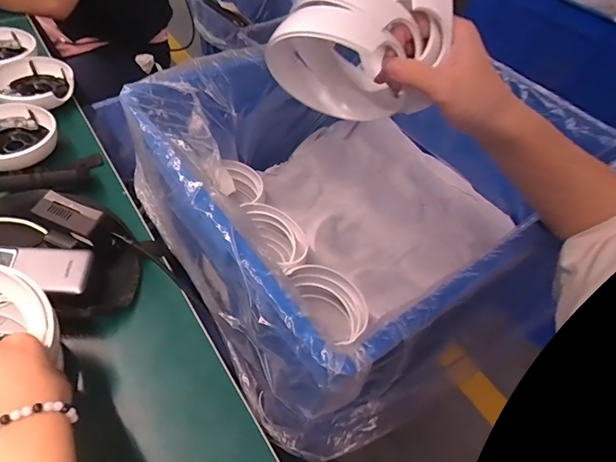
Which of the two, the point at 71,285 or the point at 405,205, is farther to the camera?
the point at 405,205

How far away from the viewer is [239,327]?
379mm

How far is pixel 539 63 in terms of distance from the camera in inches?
39.37

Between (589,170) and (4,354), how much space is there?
1.556ft

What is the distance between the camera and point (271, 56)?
322 mm

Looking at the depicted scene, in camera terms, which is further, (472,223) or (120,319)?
(472,223)

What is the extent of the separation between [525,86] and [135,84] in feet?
1.858

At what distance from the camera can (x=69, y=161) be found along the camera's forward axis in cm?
52.5

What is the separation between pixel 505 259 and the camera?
0.371 m

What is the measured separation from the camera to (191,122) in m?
0.463

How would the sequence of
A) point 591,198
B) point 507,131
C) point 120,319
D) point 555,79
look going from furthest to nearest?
point 555,79 > point 120,319 > point 591,198 > point 507,131

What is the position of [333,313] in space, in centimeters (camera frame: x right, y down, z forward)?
(3.3, 10.8, 50.7)

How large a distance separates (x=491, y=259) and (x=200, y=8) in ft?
6.876

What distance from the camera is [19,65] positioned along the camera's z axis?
0.596 metres

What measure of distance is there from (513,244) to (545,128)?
0.112m

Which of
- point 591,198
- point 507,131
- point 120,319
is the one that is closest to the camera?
point 507,131

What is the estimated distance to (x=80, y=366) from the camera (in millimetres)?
370

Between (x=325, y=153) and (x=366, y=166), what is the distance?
0.081m

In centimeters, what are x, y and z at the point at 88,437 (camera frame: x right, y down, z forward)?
(-18.9, 17.8, 31.6)

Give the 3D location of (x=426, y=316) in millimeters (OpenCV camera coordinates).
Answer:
(94, 68, 316)

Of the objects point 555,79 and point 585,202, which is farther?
point 555,79

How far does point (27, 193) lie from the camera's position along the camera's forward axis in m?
0.445

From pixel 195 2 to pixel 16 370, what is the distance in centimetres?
216.8
